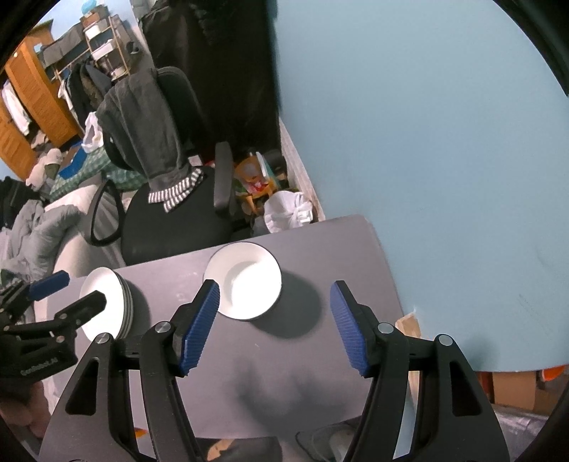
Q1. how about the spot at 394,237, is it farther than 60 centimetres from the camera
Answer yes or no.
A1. no

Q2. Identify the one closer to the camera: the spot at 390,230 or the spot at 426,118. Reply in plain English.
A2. Of the two, the spot at 390,230 and the spot at 426,118, the one nearest the camera is the spot at 426,118.

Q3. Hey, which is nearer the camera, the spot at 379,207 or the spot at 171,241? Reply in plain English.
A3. Out of the spot at 379,207 and the spot at 171,241, closest to the camera is the spot at 379,207.

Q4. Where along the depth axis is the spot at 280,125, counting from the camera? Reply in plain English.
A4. Looking through the camera, the spot at 280,125 is about 104.5 centimetres away.

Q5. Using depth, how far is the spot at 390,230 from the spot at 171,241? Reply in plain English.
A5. The 3D distance between the spot at 390,230 and the spot at 171,241 comes to 65.7 centimetres.

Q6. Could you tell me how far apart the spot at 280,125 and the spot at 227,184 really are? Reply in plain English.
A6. Measured in 3D, the distance from the spot at 280,125 to the spot at 227,184 is 66.4 centimetres.

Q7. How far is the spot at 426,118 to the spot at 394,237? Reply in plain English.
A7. The spot at 426,118 and the spot at 394,237 are 20.9 centimetres apart.

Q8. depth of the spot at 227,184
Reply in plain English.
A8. Seen from the camera, the spot at 227,184 lies at a depth of 56.0 centimetres.

